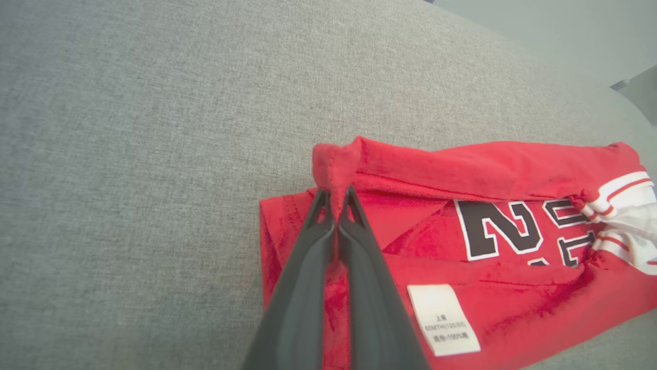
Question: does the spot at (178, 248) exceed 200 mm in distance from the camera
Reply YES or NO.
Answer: NO.

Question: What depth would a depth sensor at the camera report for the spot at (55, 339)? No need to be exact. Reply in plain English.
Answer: From the viewpoint of this photo, the spot at (55, 339) is 95 mm away.

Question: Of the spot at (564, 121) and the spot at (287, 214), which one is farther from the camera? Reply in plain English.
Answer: Of the spot at (287, 214) and the spot at (564, 121), the one with the larger depth is the spot at (564, 121).

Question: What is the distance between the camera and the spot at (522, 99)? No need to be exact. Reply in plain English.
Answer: From the lens, the spot at (522, 99) is about 256 mm away.

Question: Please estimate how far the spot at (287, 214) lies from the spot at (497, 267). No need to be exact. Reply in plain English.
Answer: The spot at (287, 214) and the spot at (497, 267) are 140 mm apart.

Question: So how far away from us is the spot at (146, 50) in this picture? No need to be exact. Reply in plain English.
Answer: The depth of the spot at (146, 50) is 146 mm.

